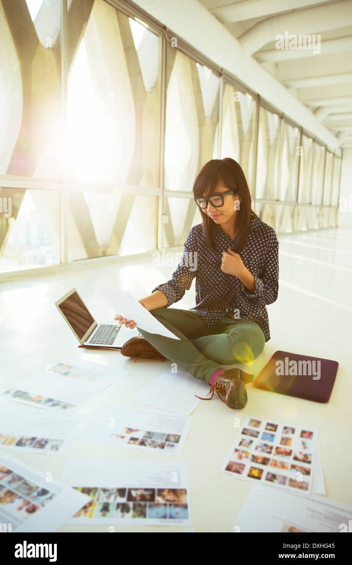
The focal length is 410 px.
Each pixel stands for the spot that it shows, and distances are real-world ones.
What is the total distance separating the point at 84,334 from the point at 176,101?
223 inches

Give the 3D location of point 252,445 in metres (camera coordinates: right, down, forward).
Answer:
(0.26, 0.55, 1.38)

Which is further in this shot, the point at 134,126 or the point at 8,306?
the point at 134,126

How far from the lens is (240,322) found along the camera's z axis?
6.81 ft

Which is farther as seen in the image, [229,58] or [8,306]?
[229,58]

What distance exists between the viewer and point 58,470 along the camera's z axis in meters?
1.22

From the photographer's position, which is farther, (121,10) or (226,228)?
(121,10)

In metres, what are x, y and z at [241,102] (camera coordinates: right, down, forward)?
(1.43, -3.91, 8.83)

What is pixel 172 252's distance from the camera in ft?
22.3

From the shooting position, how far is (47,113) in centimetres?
440

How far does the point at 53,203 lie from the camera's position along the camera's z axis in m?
4.74

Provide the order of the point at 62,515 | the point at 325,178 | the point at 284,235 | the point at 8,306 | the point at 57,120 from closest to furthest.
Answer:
1. the point at 62,515
2. the point at 8,306
3. the point at 57,120
4. the point at 284,235
5. the point at 325,178

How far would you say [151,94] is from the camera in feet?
19.8

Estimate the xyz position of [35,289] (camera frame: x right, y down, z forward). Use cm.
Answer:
(-129, 6, 376)

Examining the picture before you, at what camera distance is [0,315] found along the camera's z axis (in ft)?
9.52

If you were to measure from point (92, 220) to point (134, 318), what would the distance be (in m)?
3.93

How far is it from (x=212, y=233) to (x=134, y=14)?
463cm

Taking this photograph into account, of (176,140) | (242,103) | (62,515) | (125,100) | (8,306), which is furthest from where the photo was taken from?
(242,103)

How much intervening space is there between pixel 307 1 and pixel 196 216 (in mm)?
4105

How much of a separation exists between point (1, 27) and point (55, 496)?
4.38 metres

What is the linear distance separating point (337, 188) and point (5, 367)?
65.3 ft

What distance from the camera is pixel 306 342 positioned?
2.53 metres

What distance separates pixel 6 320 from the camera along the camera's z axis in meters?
2.79
